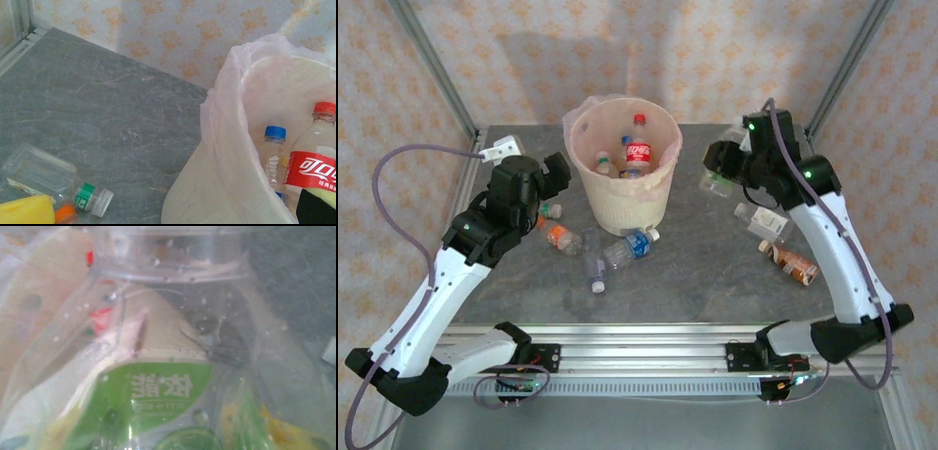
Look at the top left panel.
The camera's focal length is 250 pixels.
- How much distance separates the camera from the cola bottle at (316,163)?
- Estimated at 29.9 cm.
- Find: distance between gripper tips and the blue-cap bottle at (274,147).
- Distance is 31.8 cm.
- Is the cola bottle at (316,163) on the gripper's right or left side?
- That's right.
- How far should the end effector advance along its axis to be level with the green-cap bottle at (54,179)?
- 21.5 cm from the fingertips.
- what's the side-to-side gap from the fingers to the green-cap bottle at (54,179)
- I'd say 17.9 cm to the left.
